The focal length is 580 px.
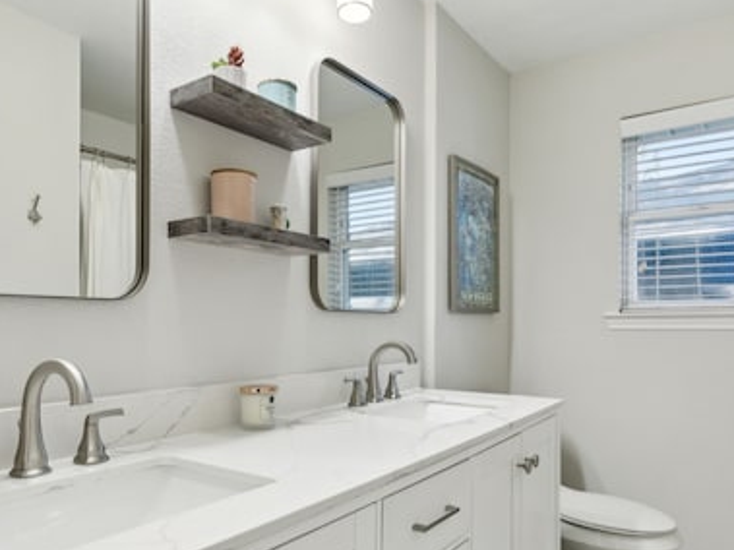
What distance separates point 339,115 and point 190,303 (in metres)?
0.86

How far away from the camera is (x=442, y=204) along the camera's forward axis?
2359 mm

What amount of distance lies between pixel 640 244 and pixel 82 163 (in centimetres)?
231

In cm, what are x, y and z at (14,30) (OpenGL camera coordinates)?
(-65, 45, -109)

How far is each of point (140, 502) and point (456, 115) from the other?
201 centimetres

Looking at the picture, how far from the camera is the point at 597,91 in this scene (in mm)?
2765

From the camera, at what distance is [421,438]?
4.13ft

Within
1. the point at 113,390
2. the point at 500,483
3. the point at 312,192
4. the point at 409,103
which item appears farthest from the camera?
the point at 409,103

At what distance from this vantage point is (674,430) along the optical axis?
2.46m

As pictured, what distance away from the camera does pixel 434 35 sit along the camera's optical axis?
2.39m

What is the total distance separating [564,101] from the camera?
9.38ft

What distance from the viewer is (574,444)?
268cm

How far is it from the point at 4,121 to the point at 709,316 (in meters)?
2.51

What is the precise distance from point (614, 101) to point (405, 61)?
107cm

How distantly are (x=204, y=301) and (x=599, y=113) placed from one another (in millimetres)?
2143

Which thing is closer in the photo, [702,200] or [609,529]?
[609,529]

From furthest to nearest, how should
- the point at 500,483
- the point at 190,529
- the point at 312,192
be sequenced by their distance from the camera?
the point at 312,192 > the point at 500,483 > the point at 190,529

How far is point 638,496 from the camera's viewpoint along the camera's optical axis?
2.50 metres

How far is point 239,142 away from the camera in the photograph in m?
1.52

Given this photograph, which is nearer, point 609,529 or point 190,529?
point 190,529

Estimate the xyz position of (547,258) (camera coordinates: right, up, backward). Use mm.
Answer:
(864, 73, -2826)

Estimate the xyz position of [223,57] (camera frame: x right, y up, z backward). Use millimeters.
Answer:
(-363, 544, -1495)

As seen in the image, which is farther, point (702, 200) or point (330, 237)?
point (702, 200)
